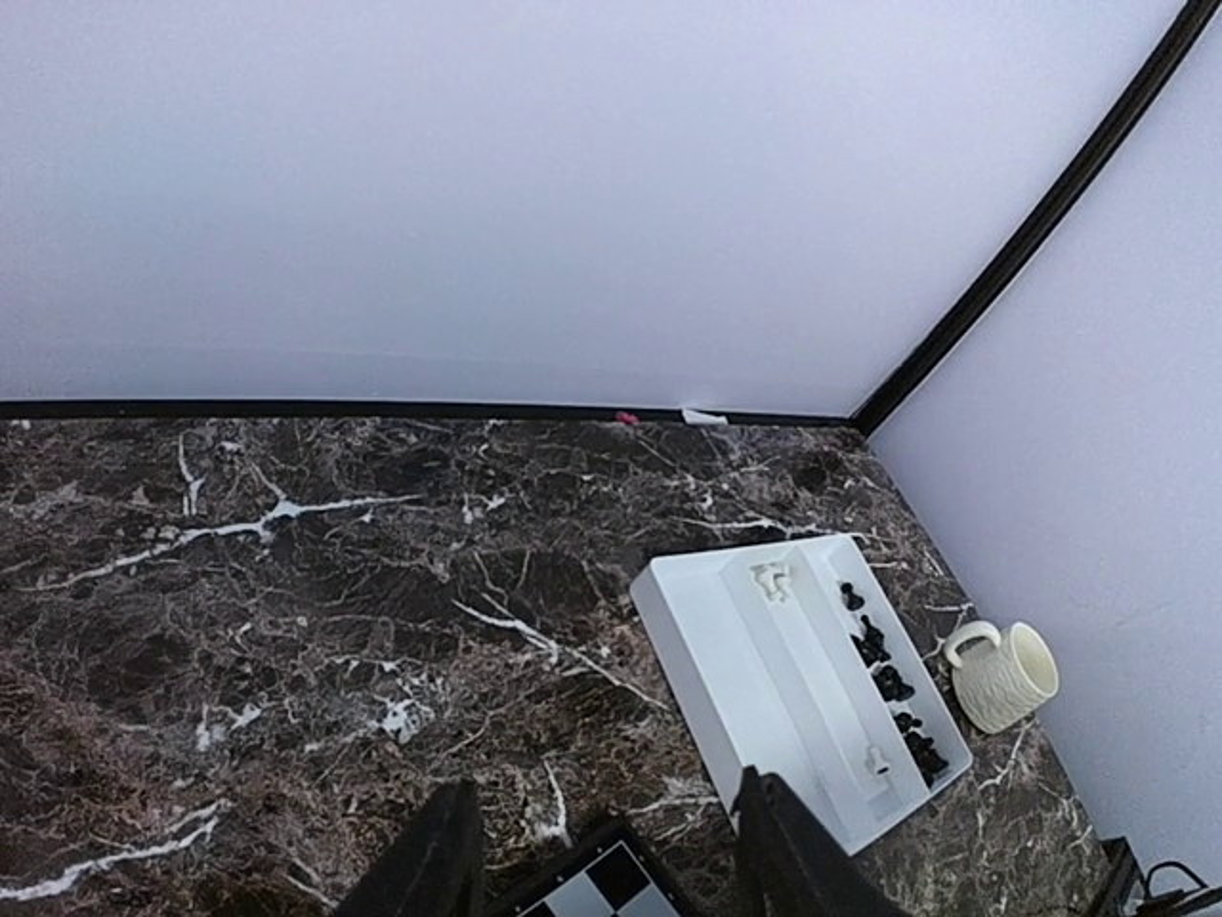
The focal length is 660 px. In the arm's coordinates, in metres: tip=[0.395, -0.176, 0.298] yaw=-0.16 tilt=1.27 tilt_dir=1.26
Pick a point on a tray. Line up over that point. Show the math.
Tray: at (736, 658)
Going straight down, the gripper lands: below the image
Offset right in the image ~ 0.252 m
Offset up in the image ~ 0.226 m
Image right, in the arm's axes = (cos(yaw), sin(yaw)) = (cos(-0.16), sin(-0.16)) = (0.987, -0.159)
Image up, in the arm's axes = (-sin(yaw), cos(yaw)) = (0.159, 0.987)
Move = offset right * image right + offset up * image up = 0.252 * (0.987, -0.159) + 0.226 * (0.159, 0.987) = (0.285, 0.183) m
Target = tip + move = (0.395, -0.176) + (0.285, 0.183) = (0.680, 0.007) m
Distance to move = sqrt(0.285**2 + 0.183**2) = 0.339 m
Lined up before the move (within 0.02 m)? 0.339 >= 0.02, so no
